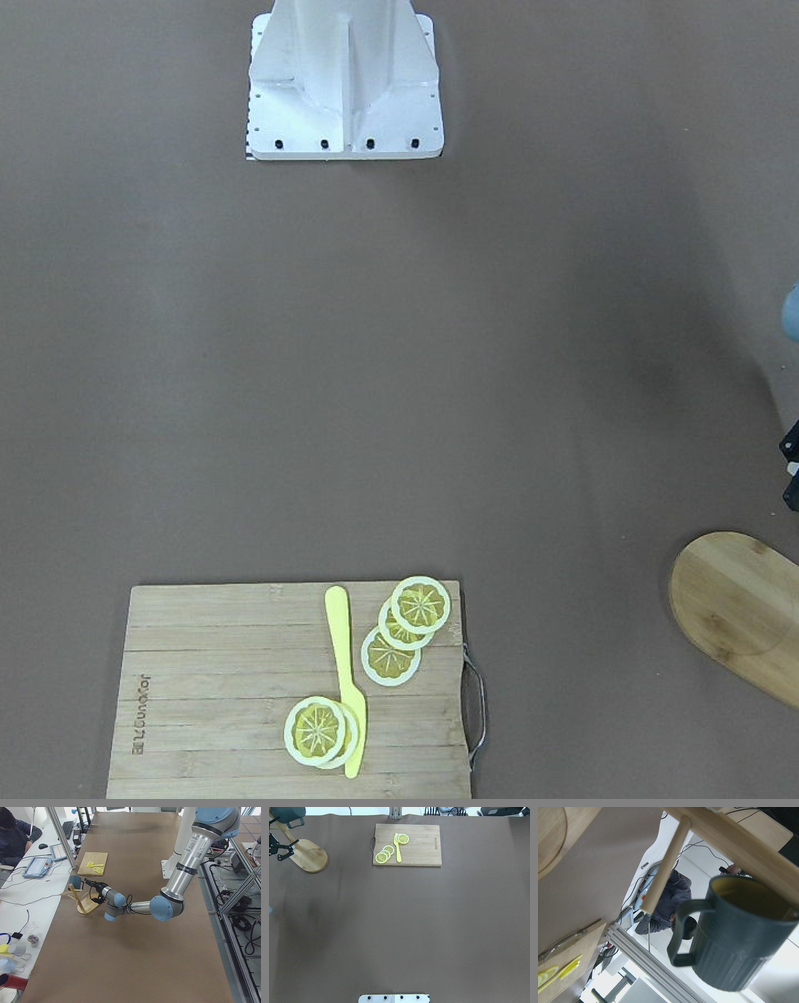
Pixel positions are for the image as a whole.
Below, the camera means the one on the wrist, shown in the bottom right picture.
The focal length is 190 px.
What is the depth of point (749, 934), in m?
0.14
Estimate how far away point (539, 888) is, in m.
0.25
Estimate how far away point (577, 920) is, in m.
0.40
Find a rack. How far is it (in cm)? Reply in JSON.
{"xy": [664, 868], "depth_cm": 13.7}
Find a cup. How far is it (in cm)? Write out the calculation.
Position in the image: (737, 941)
Opposite edges: (687, 901), (766, 960)
Apparent span = √((766 − 687)² + (960 − 901)²) = 99 px
Physical span ≈ 8.6 cm
Depth = focal length × physical span / apparent span = 190 × 8.6 / 99 = 16.5 cm
